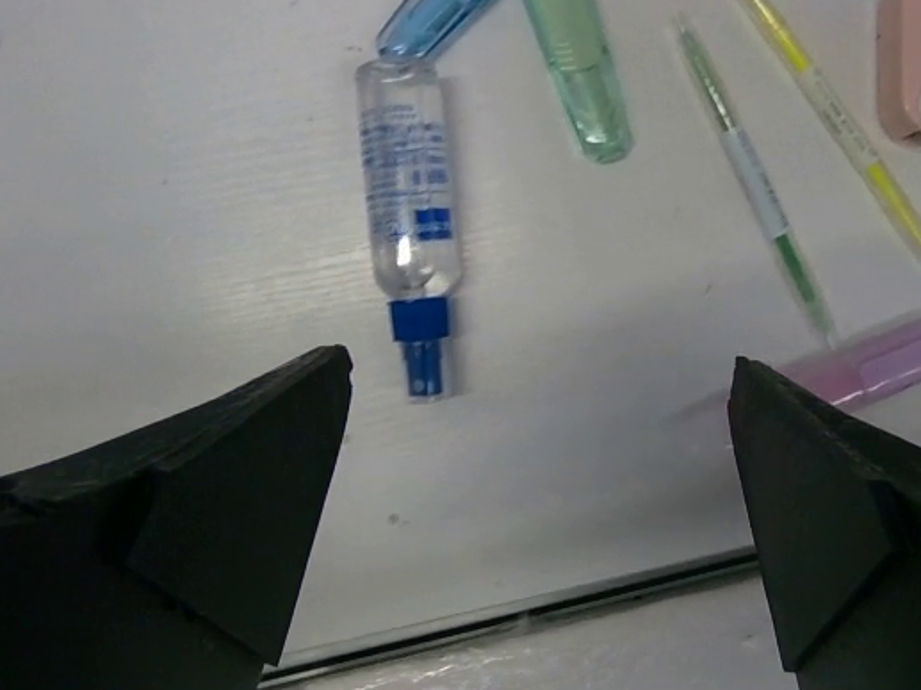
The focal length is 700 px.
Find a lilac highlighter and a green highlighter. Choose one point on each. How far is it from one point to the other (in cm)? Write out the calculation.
Lilac highlighter: at (875, 361), depth ~ 28.5 cm
Green highlighter: at (578, 54), depth ~ 27.8 cm
Gap across the image ~ 17.3 cm
Depth gap = 28.5 - 27.8 = 0.7 cm
Total distance = sqrt(gap across the image**2 + depth gap**2) = sqrt(17.3**2 + 0.7**2) = 17.3 cm
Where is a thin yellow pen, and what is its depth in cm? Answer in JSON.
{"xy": [831, 116], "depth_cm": 29.1}
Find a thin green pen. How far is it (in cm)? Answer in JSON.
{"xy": [756, 179], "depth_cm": 29.3}
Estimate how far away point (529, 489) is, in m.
0.290
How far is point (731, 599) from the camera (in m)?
0.291
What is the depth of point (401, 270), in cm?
26.1
